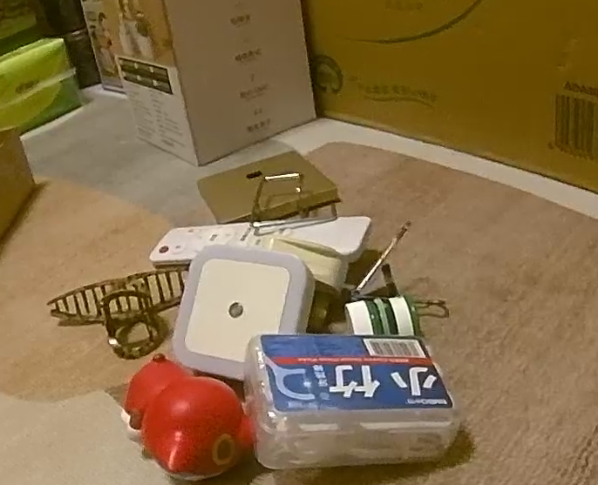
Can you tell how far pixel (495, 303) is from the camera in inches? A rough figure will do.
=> 14
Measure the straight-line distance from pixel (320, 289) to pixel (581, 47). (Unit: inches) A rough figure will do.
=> 10
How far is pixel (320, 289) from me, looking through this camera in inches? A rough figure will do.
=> 14
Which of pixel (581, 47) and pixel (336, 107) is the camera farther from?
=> pixel (336, 107)
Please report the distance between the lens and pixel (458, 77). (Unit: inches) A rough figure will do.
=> 19
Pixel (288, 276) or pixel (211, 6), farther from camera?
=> pixel (211, 6)
